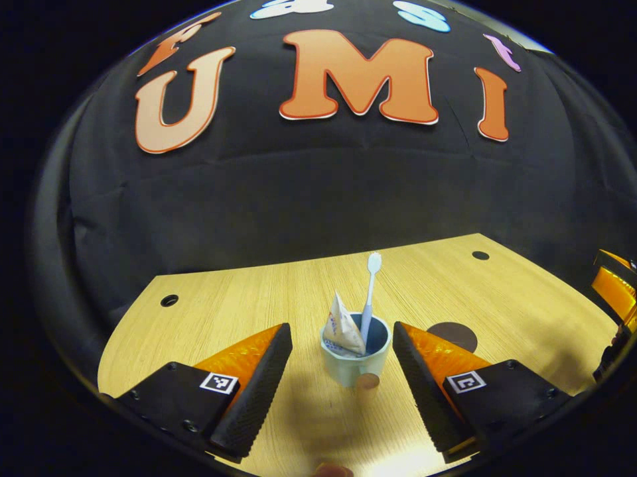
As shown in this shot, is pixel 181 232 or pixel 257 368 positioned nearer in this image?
pixel 257 368

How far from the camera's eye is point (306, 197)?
50.2cm

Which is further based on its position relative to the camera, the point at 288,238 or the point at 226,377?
the point at 288,238

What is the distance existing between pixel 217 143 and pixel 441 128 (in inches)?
21.77

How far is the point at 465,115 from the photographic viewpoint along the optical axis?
0.391 m

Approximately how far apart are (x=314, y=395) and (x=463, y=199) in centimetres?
68.8

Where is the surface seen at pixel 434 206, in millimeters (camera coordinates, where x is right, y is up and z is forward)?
(334, 109, 541)

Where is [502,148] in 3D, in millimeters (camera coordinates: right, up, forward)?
(599, 353, 443)

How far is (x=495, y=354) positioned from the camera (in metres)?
0.210

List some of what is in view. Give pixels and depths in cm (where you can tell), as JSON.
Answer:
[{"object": "toothbrush", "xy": [370, 291]}, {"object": "wooden desktop", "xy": [515, 291], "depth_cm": 33.6}]

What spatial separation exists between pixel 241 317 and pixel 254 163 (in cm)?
38.7

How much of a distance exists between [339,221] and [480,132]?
0.537m

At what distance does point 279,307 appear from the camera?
1.439 feet

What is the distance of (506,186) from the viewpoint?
20.26 inches

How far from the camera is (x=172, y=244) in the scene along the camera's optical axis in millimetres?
521

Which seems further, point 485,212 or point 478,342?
point 485,212

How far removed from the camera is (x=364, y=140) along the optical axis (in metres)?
0.440

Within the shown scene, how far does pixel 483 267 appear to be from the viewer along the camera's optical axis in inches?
18.35
